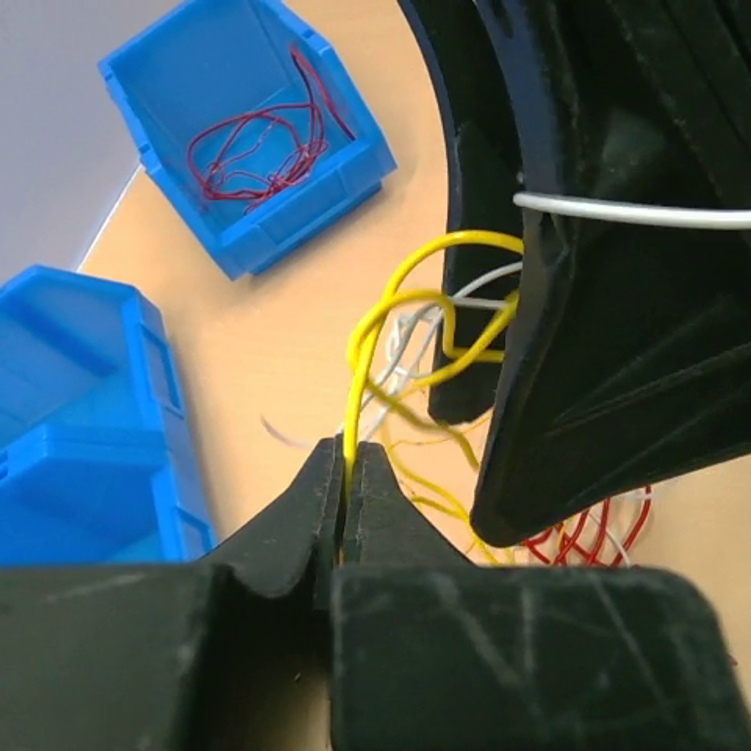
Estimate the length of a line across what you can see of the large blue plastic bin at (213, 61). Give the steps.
True size ≈ 14.7 cm
Opposite edges: (157, 183), (337, 58)
Size in pixels = √((337 − 157)² + (183 − 58)²) = 219 px
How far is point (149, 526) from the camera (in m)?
0.395
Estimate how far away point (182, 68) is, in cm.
54.8
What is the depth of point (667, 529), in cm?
29.9
